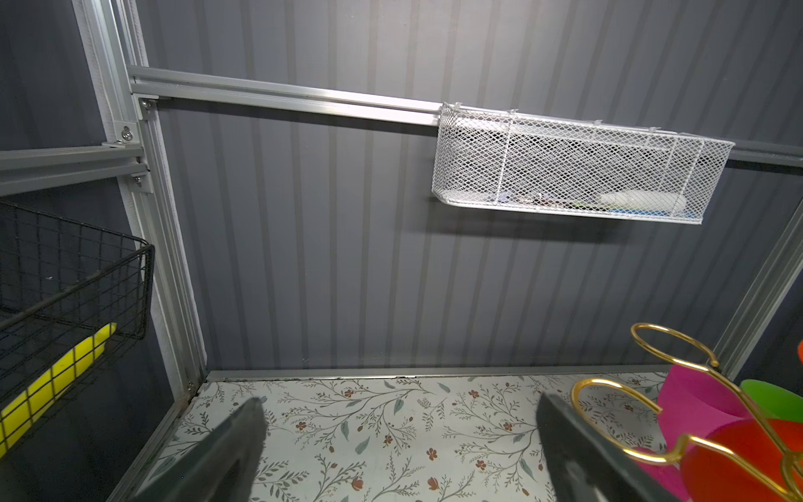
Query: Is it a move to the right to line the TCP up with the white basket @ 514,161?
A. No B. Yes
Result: B
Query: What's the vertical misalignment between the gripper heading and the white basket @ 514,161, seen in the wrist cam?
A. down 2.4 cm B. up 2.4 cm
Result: B
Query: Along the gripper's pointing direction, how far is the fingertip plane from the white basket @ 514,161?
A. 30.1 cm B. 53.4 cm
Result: A
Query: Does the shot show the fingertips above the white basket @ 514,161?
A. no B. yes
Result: A
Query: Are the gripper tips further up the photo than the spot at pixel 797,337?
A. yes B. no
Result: B
